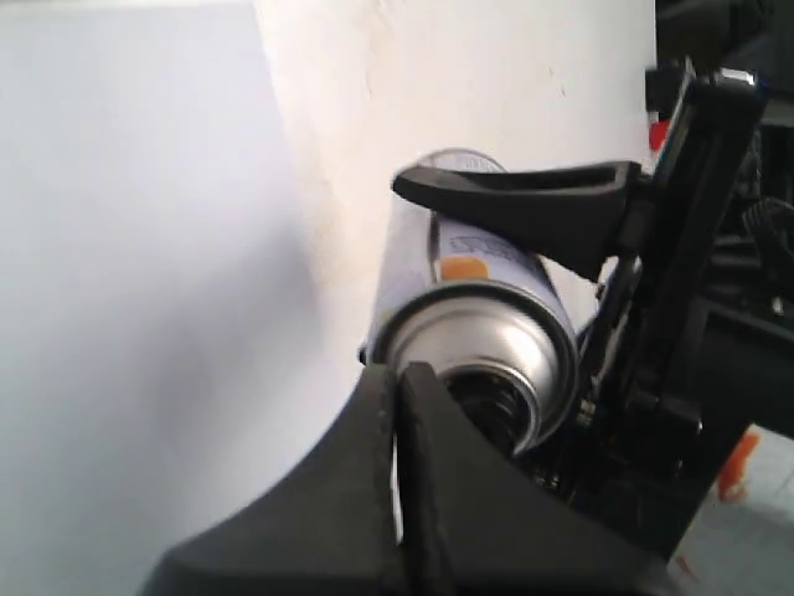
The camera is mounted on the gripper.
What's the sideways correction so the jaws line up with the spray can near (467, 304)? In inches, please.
0.7 in to the right
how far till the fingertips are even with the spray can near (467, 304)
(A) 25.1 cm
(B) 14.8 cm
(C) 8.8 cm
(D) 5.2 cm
D
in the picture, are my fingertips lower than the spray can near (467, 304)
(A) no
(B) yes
B
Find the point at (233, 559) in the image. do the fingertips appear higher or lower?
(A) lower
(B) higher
B
